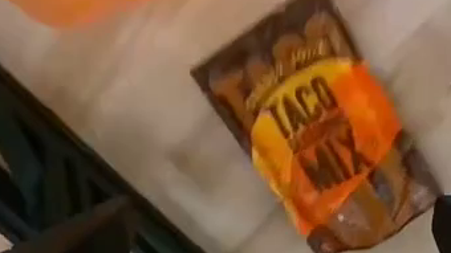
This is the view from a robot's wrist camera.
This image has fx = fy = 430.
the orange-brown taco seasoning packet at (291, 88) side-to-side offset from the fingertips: right 1.2 cm
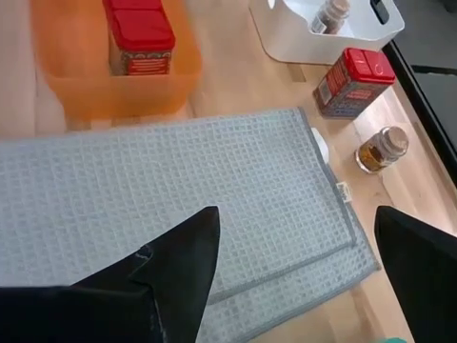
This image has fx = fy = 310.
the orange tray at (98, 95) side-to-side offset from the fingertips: left 16.1 cm
